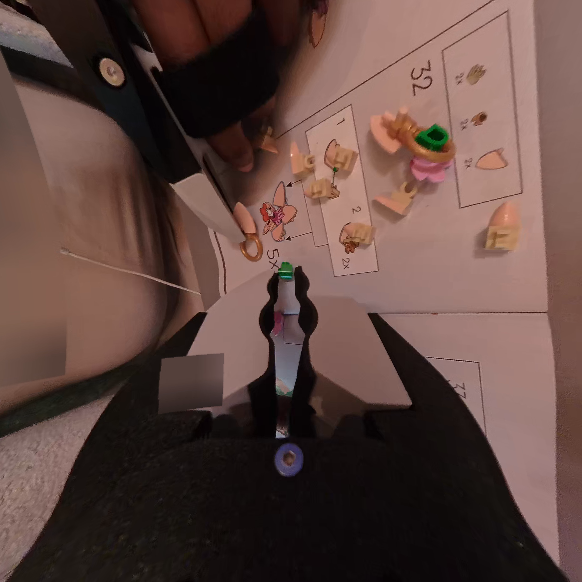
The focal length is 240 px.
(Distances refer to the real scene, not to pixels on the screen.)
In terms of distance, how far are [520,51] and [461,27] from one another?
0.02 metres

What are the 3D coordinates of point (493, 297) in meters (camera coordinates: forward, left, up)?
(0.094, -0.078, -0.002)

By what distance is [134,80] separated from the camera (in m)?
0.08

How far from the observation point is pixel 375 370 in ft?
0.24

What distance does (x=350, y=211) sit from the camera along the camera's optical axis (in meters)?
0.12

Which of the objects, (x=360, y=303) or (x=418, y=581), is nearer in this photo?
(x=418, y=581)

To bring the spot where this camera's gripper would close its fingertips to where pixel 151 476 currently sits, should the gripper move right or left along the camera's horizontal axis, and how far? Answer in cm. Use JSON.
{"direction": "left", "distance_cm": 2.5}

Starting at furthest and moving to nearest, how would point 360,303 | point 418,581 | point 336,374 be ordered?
point 360,303 → point 336,374 → point 418,581

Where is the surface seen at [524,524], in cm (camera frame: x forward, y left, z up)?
(4.4, -4.3, -4.3)

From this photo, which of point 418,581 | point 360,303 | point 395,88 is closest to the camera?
point 418,581

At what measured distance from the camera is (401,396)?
0.215 feet

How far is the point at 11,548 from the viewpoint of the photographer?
141 mm

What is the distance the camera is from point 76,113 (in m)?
0.20

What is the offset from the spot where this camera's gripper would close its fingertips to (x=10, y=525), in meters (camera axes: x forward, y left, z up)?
(0.001, 0.164, -0.149)

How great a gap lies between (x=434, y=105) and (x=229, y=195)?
0.12m

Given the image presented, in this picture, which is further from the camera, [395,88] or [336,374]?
[395,88]

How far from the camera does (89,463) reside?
0.170ft

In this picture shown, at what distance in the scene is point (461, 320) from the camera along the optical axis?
0.10 m

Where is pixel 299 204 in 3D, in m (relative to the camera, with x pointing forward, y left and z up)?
(0.135, -0.004, 0.048)

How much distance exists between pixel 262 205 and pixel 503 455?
171mm

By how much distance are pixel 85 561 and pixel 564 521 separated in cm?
16.3

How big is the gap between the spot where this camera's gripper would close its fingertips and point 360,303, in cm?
4.4

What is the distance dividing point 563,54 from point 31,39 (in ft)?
0.94

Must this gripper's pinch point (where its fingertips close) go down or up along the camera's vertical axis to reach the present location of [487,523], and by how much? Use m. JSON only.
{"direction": "down", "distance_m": 0.050}

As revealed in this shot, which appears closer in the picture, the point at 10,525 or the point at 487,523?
the point at 487,523

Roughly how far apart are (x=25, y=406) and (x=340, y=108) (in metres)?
0.31

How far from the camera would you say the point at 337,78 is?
0.355ft
